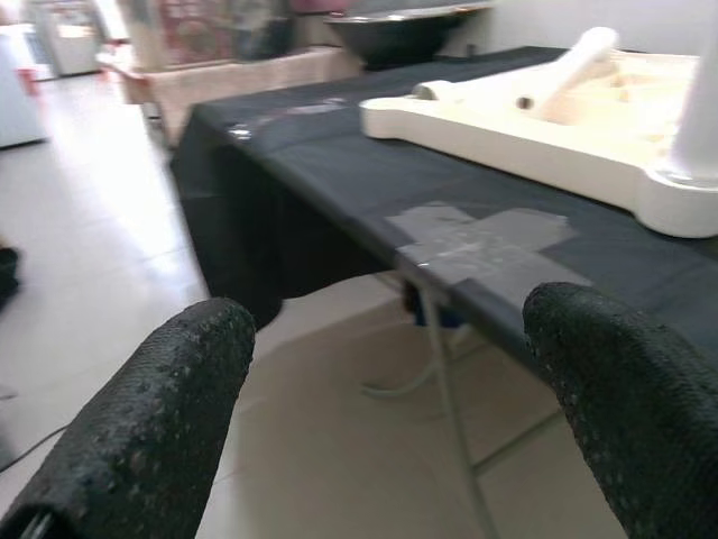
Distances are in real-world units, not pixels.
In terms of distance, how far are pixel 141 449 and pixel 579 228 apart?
0.371 metres

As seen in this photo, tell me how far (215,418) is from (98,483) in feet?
0.088

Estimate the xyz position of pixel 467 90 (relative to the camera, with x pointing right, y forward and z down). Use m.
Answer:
(0.145, 0.641, -0.253)

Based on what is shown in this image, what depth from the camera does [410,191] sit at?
1.487ft

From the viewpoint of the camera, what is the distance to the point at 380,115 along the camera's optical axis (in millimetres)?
565

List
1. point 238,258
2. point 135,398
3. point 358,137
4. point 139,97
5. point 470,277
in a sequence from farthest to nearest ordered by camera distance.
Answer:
point 139,97 → point 238,258 → point 358,137 → point 470,277 → point 135,398

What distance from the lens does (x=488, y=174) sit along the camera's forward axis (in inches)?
18.77

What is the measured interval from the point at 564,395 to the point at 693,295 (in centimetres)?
25.0

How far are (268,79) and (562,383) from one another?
1.357 meters

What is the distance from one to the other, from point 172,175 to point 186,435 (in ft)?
3.000

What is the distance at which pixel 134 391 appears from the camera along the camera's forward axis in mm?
63

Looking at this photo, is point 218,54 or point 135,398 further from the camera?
point 218,54

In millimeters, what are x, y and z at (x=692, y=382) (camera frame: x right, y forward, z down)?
(45, 62, 16)

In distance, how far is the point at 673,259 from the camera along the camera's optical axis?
315 millimetres

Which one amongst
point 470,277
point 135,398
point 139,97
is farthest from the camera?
point 139,97

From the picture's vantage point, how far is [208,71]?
1.193 m

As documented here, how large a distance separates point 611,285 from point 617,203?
0.348 feet

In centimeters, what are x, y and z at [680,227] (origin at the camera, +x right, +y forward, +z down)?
(22.9, 32.8, -3.0)

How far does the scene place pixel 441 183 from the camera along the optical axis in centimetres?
46.5

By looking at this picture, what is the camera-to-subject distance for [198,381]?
0.238 feet

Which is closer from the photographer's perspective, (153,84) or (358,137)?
(358,137)

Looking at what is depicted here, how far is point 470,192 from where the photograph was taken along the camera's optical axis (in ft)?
1.449

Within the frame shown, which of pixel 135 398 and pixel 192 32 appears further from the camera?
pixel 192 32
